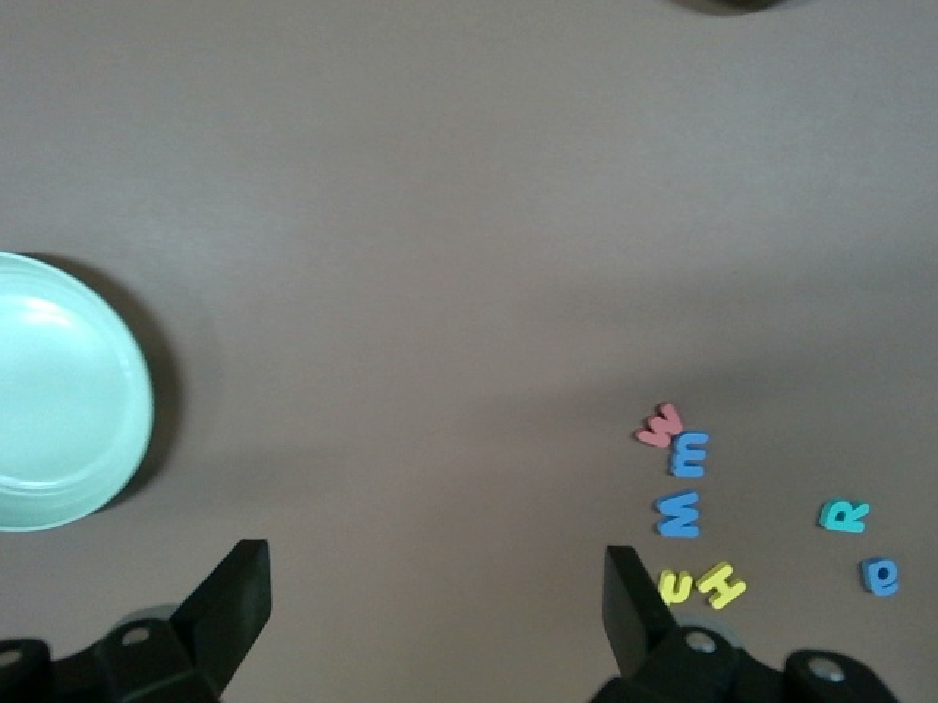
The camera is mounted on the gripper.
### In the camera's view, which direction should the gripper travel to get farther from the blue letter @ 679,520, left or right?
left

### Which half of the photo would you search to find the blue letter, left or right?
right

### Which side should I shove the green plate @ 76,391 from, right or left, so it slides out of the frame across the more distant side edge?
left

